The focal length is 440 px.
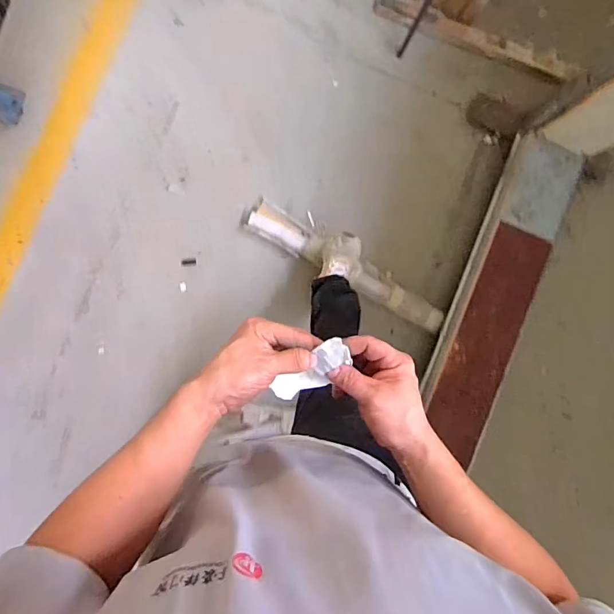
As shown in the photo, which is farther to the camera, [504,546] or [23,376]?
[23,376]

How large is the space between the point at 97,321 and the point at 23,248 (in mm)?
328

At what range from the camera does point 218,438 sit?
4.757ft

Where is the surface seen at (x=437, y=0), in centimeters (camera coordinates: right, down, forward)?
(46.2, -108.8, 156.4)

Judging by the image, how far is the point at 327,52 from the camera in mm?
1543

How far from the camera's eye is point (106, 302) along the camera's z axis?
56.74 inches

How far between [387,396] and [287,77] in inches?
56.17

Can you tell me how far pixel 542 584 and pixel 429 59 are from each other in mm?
1581

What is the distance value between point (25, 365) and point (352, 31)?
5.149 feet

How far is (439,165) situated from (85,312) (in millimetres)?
1312

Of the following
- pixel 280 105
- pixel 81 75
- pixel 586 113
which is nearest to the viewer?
pixel 81 75

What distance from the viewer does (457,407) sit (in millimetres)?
1455

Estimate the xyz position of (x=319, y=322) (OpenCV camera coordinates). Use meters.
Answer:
(0.036, 0.042, 1.220)

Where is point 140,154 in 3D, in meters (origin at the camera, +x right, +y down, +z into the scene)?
(-0.555, -0.508, 1.467)

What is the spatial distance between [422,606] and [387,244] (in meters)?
1.374

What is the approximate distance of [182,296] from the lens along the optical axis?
4.819 feet

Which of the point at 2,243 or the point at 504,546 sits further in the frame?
the point at 2,243

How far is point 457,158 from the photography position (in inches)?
61.28

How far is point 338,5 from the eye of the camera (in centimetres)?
151.4

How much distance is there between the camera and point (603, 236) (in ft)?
5.700

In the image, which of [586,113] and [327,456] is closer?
[327,456]

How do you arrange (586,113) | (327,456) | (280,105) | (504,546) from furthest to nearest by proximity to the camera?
1. (586,113)
2. (280,105)
3. (327,456)
4. (504,546)

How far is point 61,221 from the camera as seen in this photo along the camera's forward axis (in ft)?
4.651
